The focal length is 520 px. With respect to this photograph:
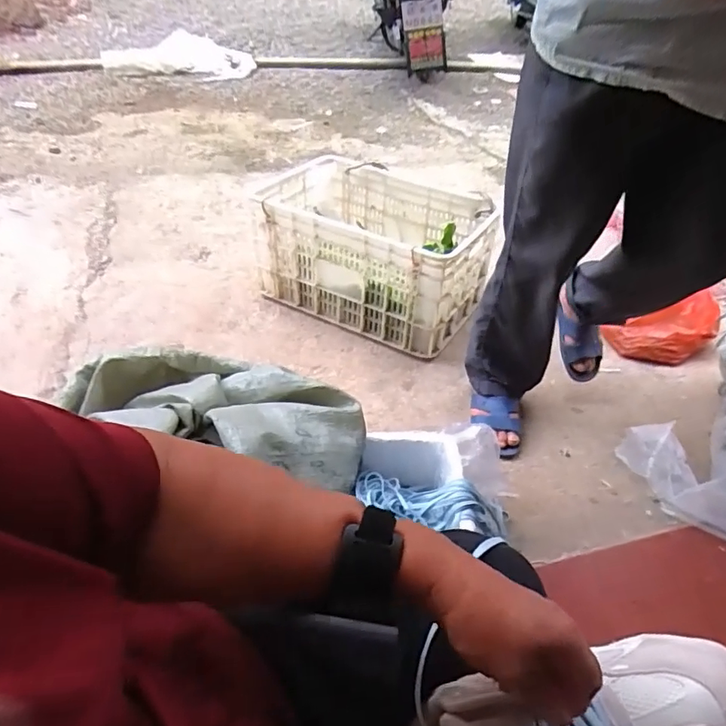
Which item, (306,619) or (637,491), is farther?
(637,491)

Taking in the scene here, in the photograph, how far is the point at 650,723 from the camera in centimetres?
31.7

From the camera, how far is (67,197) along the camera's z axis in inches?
82.98

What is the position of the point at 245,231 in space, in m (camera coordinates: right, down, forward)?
(-0.422, -0.472, 1.902)

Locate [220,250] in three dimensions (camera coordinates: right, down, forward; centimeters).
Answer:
(-48.8, -38.5, 181.8)

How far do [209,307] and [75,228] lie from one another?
2.251ft

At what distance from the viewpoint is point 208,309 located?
1.564 m

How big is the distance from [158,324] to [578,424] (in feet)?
3.781

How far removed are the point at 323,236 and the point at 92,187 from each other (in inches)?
51.99

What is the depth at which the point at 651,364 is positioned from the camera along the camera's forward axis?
1.332 metres

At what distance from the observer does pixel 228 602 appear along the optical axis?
0.996 ft

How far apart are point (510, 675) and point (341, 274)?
116.6cm

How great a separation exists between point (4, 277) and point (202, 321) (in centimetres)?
69.5

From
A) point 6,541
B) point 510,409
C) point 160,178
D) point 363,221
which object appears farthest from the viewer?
point 160,178

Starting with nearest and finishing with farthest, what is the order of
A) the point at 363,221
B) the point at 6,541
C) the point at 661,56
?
the point at 6,541 < the point at 661,56 < the point at 363,221

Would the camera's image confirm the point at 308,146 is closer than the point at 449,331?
No

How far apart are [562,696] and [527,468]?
0.810 m

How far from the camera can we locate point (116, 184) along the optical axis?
2270 mm

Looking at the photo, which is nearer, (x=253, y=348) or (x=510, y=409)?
(x=510, y=409)

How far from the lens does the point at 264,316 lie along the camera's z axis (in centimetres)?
151.5

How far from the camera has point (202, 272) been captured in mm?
1706

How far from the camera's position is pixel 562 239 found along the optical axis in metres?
0.874

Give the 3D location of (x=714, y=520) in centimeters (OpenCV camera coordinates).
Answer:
(66.2, 29.6, 93.1)
